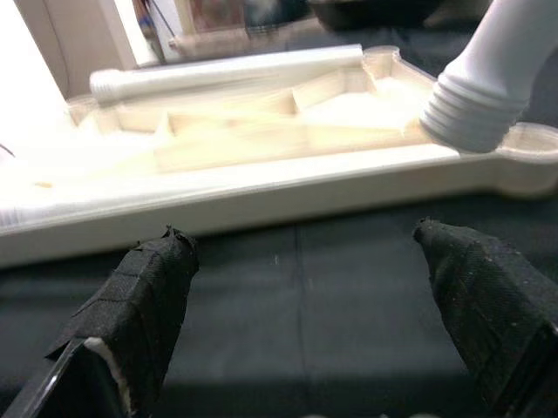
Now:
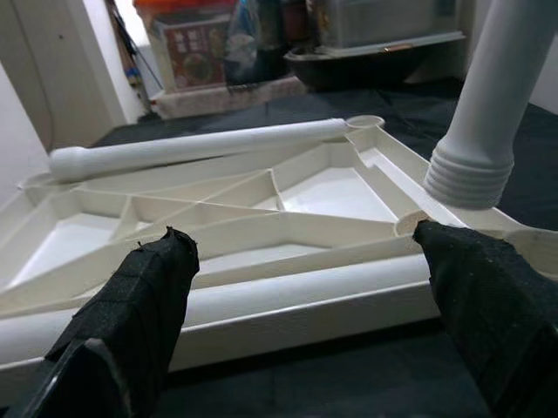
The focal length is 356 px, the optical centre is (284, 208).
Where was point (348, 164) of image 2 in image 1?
[364, 89]
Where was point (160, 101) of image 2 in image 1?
[179, 43]
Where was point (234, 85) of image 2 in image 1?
[252, 27]
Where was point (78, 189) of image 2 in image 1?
[117, 110]
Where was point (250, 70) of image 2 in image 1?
[269, 12]
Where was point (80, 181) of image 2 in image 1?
[118, 103]
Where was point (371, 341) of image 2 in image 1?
[377, 211]
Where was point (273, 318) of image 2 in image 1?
[298, 182]
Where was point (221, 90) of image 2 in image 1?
[240, 32]
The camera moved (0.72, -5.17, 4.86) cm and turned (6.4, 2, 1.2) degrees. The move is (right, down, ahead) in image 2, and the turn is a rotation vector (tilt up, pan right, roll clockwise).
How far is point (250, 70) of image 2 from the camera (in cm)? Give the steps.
In image 1: (269, 12)
Lens distortion: small
Corrected for the turn = (269, 12) rotated by (-6.4, -2, -1.2) degrees = (254, 61)
Shift in y = 61 - 70 = -9 px, too small to triangulate
Depth by eye ≈ 105.3 cm
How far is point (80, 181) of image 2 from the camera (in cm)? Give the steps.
In image 1: (118, 103)
Lens distortion: small
Corrected for the turn = (118, 103) rotated by (-6.4, -2, -1.2) degrees = (105, 147)
Shift in y = 147 - 181 = -34 px
Pixels from centre = 147 - 208 = -61 px
Depth = (focal length * move down - pixels from centre * move ahead) / shift = (356 * (-5.17) - (-61) * 4.86) / (-34) = (-1840.52 - (-296.46)) / (-34) = -1544.06 / (-34) = 45.4 cm
